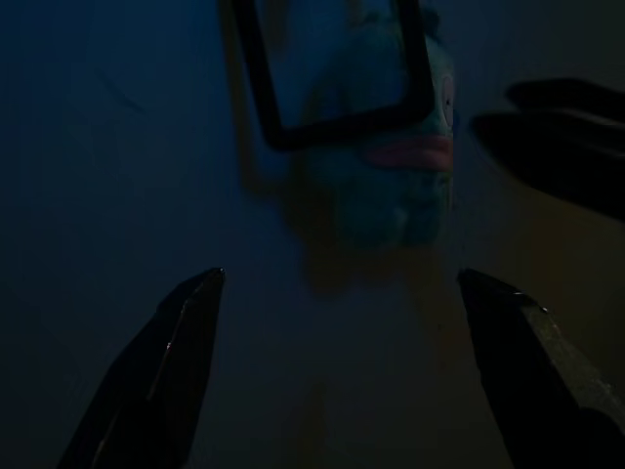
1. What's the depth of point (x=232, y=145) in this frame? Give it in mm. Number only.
158
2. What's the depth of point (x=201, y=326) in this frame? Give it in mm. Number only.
91
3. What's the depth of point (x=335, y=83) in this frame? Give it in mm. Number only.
154
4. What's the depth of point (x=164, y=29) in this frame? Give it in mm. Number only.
139
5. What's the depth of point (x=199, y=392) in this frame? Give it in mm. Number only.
89
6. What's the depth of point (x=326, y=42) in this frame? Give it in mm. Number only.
152
